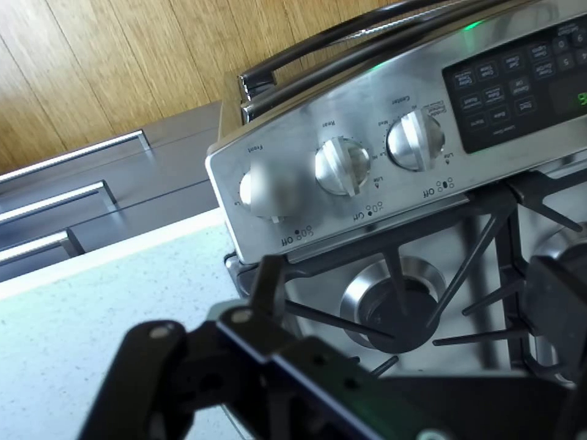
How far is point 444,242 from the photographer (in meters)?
0.466

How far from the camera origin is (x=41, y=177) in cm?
93.9

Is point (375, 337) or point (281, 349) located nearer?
point (281, 349)

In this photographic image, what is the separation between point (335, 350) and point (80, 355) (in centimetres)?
45.8

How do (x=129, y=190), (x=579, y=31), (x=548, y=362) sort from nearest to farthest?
(x=579, y=31) < (x=548, y=362) < (x=129, y=190)

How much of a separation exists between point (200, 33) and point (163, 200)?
772 millimetres

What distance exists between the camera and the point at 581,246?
1.580ft

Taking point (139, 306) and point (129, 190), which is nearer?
point (139, 306)

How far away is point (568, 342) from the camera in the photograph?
12.8cm

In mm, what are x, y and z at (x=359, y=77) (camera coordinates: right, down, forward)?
(60, -130, 406)

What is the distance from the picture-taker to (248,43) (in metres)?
1.234

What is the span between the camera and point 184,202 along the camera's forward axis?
573 mm

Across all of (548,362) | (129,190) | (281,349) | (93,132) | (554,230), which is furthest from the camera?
(93,132)

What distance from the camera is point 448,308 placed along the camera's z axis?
0.491 metres

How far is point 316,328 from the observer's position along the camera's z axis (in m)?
0.490

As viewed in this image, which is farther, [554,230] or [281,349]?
[554,230]

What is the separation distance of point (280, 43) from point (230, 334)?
48.98 inches

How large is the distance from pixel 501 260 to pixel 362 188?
0.187m

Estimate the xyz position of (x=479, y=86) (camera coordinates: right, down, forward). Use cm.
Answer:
(17.5, -12.5, 41.3)

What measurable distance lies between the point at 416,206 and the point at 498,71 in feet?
0.484

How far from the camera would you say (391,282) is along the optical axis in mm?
461

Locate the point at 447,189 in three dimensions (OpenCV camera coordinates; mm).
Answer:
(146, -29, 419)

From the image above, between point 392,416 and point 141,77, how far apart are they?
4.300 ft
